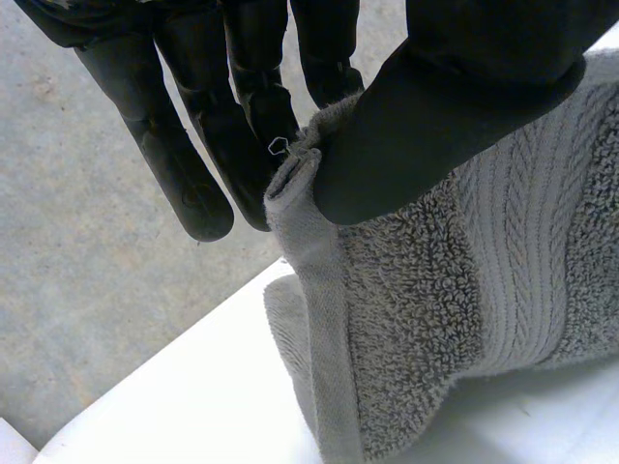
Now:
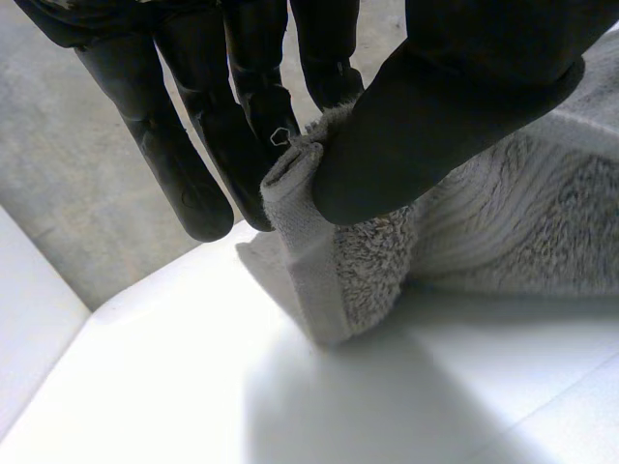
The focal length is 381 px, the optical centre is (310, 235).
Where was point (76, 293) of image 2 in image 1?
[20, 430]
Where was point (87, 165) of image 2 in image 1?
[28, 290]
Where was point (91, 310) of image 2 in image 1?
[37, 449]
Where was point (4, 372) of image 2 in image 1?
out of view
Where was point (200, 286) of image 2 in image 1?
[153, 410]
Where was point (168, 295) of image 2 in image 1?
[121, 423]
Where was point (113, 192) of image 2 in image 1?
[58, 313]
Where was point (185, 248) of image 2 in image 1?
[140, 360]
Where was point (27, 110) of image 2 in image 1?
out of view
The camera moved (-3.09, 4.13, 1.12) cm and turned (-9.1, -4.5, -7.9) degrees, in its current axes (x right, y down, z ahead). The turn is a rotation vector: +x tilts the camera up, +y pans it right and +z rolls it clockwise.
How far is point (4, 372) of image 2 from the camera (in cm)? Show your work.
Match in image 1: out of view, so can't triangulate
Depth by eye ~ 38.7 cm
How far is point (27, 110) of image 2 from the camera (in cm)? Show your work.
Match in image 1: out of view, so can't triangulate
Depth by eye ~ 52.6 cm
